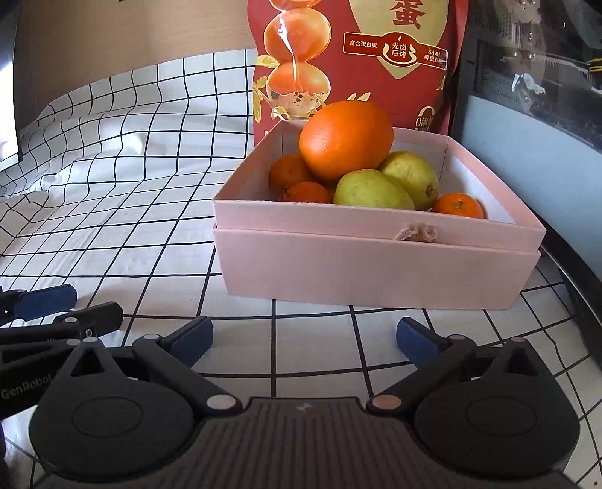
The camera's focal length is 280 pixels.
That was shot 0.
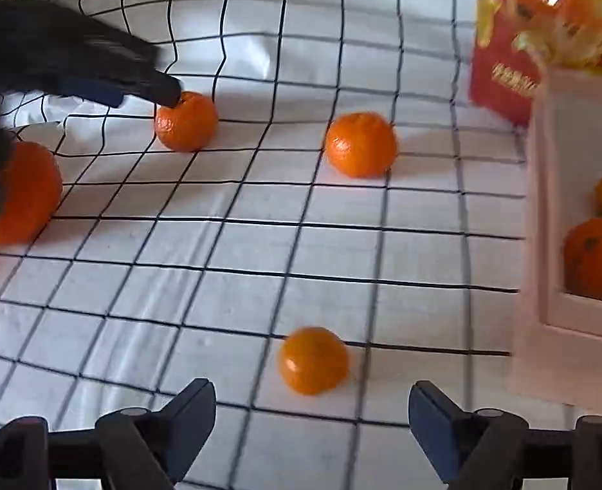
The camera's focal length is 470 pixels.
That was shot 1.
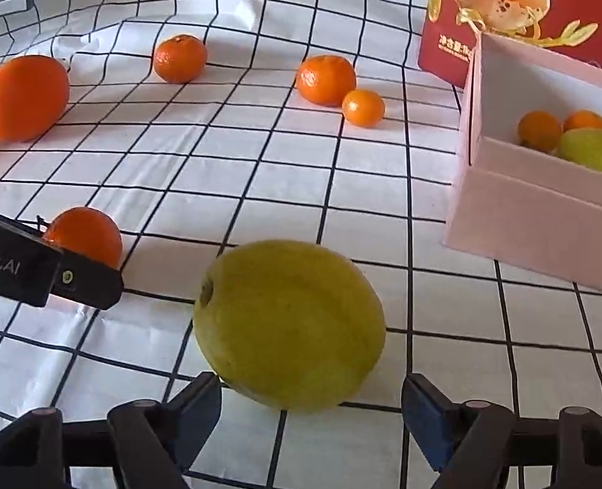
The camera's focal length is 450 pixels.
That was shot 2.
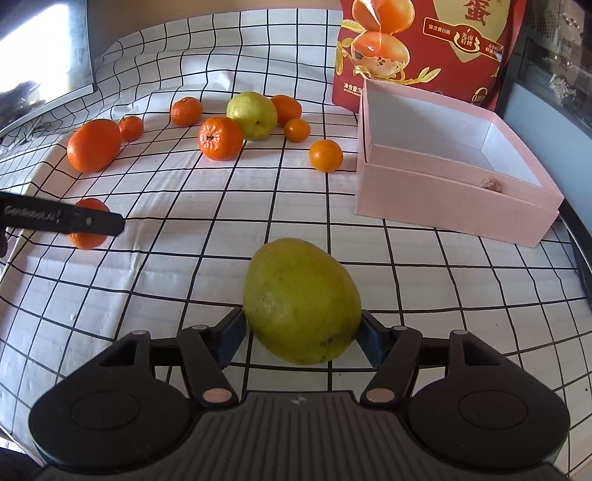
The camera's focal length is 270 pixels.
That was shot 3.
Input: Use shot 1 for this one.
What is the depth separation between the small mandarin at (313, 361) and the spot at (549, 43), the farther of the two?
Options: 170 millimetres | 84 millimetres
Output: 84 millimetres
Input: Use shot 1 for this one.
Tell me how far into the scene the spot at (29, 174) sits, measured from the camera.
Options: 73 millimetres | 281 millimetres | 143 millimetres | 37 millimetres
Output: 281 millimetres
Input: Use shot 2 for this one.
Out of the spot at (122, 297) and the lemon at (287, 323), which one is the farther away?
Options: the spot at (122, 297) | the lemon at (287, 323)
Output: the spot at (122, 297)
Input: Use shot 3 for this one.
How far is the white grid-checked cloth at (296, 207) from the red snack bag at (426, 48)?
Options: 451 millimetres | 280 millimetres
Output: 280 millimetres
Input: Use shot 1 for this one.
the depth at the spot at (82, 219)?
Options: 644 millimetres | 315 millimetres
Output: 315 millimetres
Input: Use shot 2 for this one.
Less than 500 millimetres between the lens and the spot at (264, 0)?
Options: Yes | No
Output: Yes
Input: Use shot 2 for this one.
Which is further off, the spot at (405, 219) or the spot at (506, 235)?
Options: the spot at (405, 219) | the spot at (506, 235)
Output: the spot at (405, 219)
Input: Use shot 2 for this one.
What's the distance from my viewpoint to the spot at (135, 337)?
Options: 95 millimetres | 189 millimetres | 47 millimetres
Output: 189 millimetres
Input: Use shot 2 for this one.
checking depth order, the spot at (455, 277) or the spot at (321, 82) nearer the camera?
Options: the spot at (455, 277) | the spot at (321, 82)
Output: the spot at (455, 277)
